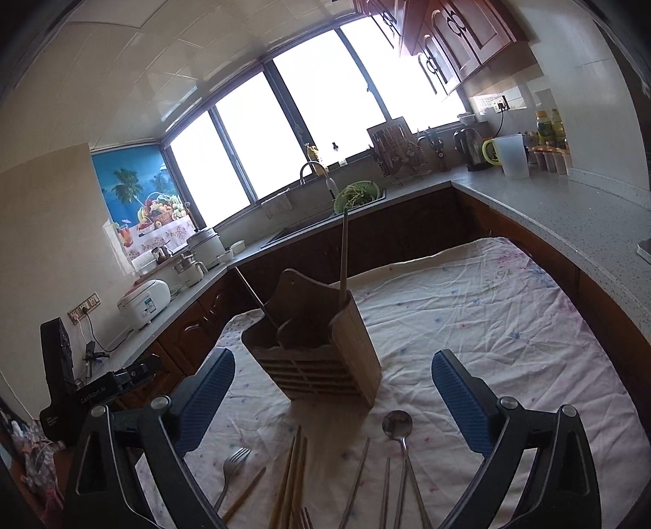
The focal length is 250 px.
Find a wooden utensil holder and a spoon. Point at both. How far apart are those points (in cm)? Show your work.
Wooden utensil holder: at (320, 355), depth ≈ 26.8 cm
Spoon: at (396, 423), depth ≈ 24.1 cm
Offset in the image plane ≈ 11.6 cm
Depth offset = 26.8 - 24.1 = 2.7 cm
Straight-line distance = √(offset in the image plane² + depth offset²) = √(11.6² + 2.7²) = 11.9 cm
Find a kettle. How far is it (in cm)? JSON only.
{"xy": [468, 142], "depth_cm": 98.1}
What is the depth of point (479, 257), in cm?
45.6
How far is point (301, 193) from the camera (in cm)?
178.8
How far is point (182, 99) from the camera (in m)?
1.510
